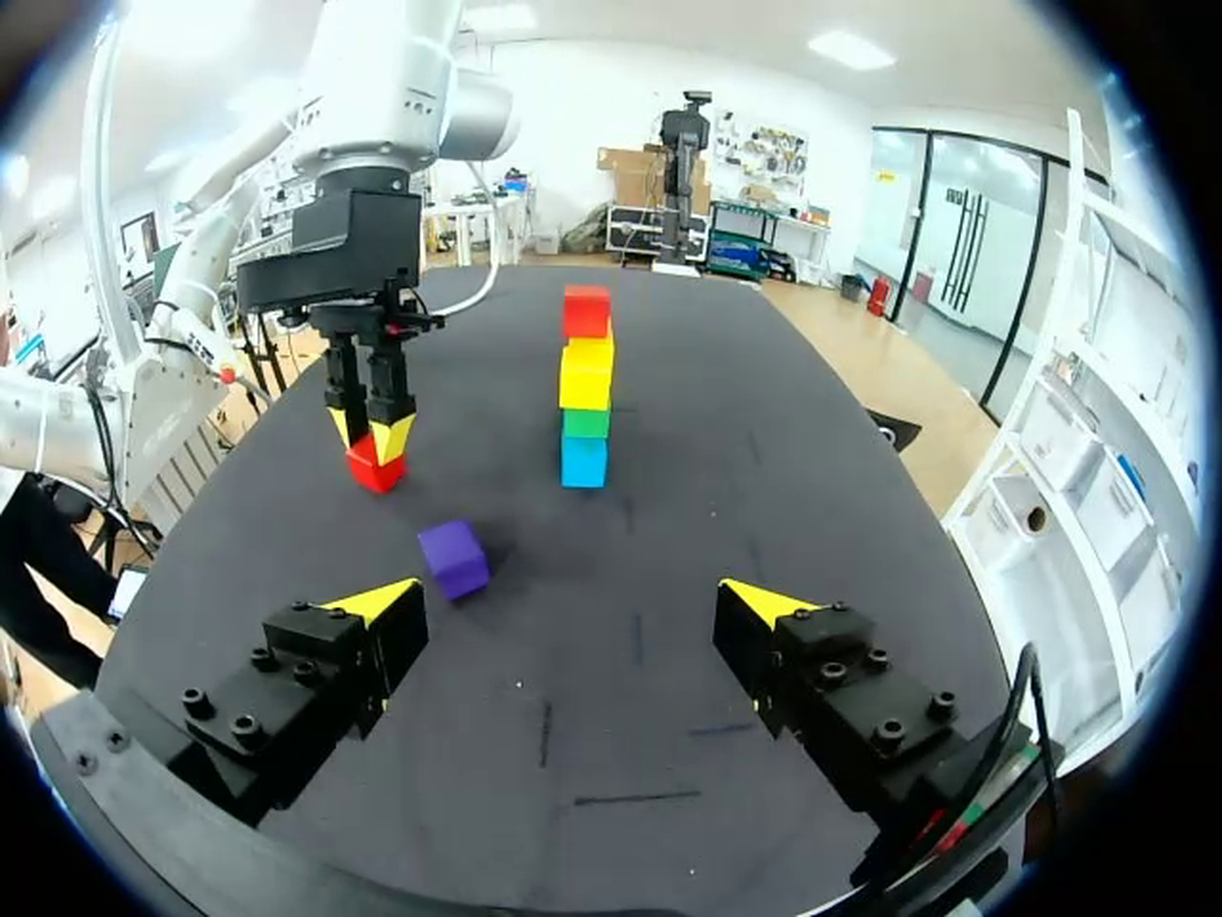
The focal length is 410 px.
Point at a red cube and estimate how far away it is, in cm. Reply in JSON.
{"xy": [587, 304], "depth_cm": 25.6}
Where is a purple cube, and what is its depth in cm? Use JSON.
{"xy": [455, 558], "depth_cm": 19.5}
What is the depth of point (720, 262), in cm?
334.6
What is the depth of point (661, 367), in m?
0.424
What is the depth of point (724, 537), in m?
0.249
